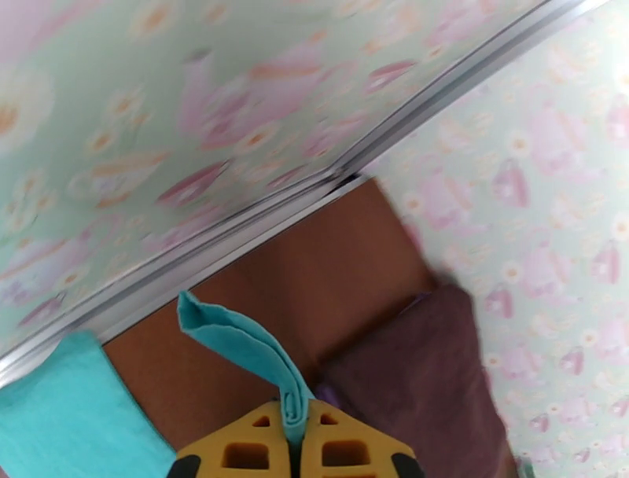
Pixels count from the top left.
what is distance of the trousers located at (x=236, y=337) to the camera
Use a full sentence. In this image, the depth of the trousers located at (x=236, y=337) is roughly 88 mm.
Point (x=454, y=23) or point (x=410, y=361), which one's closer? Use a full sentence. Measured from the camera, the closer of point (x=410, y=361) and point (x=454, y=23) is point (x=454, y=23).
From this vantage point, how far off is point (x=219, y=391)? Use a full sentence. Point (x=219, y=391) appears at a camera distance of 299 mm.
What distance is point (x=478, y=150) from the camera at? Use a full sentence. Point (x=478, y=150) appears at a camera distance of 376 mm.
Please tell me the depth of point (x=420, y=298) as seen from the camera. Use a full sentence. The range from the camera to point (x=420, y=298) is 444 mm.
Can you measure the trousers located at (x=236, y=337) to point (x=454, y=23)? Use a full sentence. The straight-line distance between the trousers located at (x=236, y=337) and point (x=454, y=23) is 274 mm.
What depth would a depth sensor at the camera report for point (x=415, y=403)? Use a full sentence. The z-distance from the camera to point (x=415, y=403) is 353 mm.
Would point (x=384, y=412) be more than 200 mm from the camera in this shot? yep
